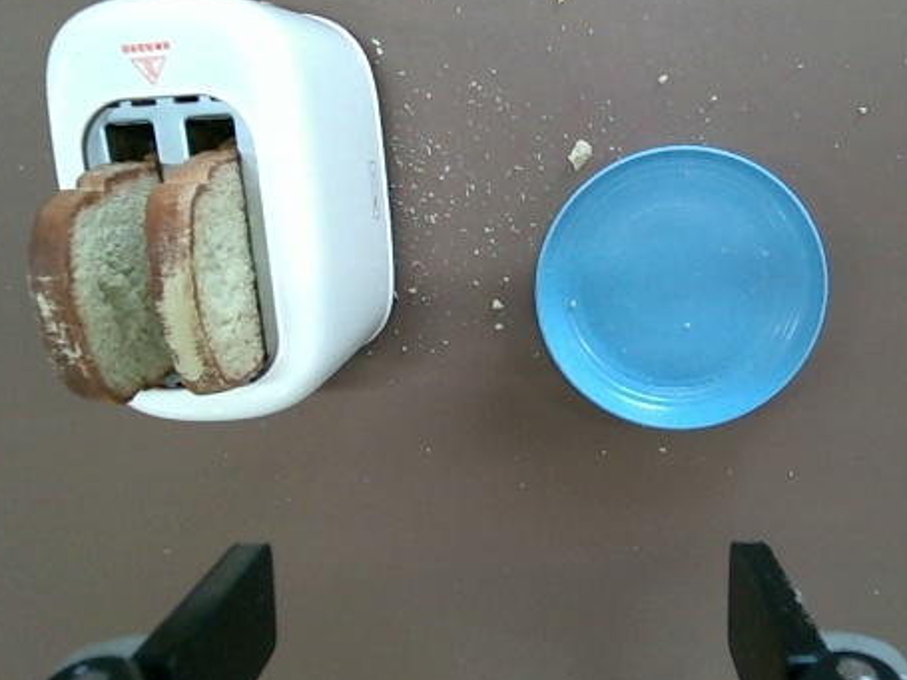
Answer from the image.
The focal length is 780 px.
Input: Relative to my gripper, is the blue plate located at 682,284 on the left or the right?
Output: Right.
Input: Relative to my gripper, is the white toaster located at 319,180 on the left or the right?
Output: Left.
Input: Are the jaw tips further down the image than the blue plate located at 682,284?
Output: Yes.
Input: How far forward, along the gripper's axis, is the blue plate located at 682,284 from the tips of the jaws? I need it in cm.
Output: 38.0 cm.
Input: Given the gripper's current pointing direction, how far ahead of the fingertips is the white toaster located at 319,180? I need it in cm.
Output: 24.9 cm.
